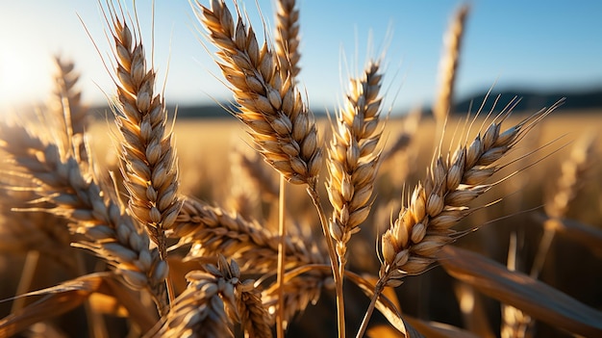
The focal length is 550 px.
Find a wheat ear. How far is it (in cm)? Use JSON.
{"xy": [143, 138], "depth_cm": 20.1}
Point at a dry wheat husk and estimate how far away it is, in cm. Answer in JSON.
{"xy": [355, 156], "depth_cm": 20.9}
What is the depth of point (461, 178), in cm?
20.9
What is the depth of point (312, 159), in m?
0.211
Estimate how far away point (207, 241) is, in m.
0.249
